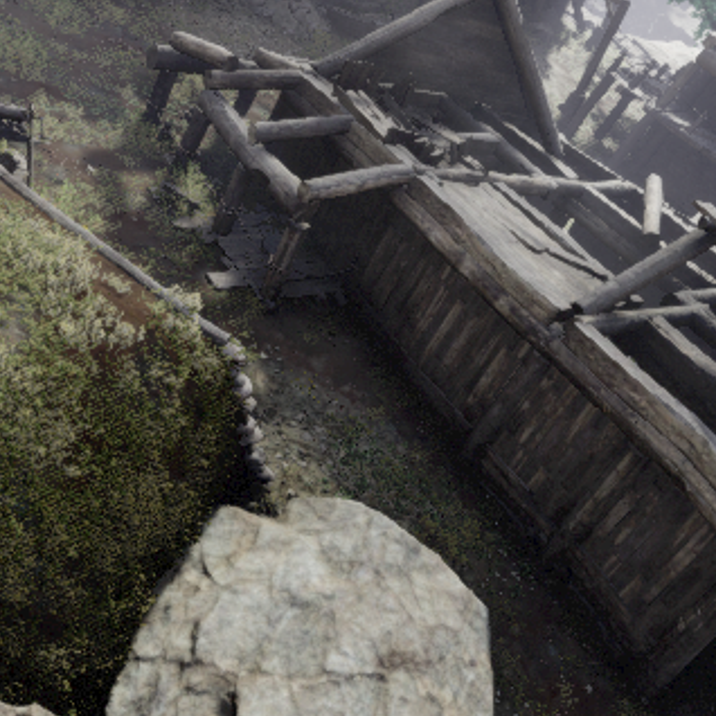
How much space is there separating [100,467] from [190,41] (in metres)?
12.5

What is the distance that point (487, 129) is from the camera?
19.5m

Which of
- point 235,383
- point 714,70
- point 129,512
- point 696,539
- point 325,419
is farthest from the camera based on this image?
point 714,70

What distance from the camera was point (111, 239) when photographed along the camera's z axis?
15.0 metres

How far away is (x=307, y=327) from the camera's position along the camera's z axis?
15301 mm

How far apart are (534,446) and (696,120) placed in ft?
62.7

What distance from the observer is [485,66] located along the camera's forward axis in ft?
68.1

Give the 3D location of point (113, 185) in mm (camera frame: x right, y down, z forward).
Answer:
(-5470, -3775, 16356)

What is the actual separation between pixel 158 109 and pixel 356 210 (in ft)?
20.7

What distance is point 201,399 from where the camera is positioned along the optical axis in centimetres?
944

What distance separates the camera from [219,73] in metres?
16.2

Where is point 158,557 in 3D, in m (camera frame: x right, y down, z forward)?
(-2.62, 2.64, 9.24)

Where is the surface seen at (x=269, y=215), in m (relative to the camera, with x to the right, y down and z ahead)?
(-2.19, -3.41, 17.88)

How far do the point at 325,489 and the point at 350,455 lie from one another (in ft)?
3.46

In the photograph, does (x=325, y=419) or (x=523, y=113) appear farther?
(x=523, y=113)

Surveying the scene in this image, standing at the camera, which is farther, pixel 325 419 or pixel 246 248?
pixel 246 248

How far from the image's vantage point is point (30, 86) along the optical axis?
1789 centimetres

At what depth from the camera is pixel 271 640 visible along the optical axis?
28.9ft

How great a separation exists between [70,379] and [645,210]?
51.5 ft

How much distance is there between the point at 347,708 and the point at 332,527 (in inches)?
110

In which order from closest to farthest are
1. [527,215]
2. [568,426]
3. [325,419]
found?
1. [568,426]
2. [325,419]
3. [527,215]

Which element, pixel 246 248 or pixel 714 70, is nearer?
pixel 246 248

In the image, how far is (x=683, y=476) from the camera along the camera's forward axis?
10.9 m
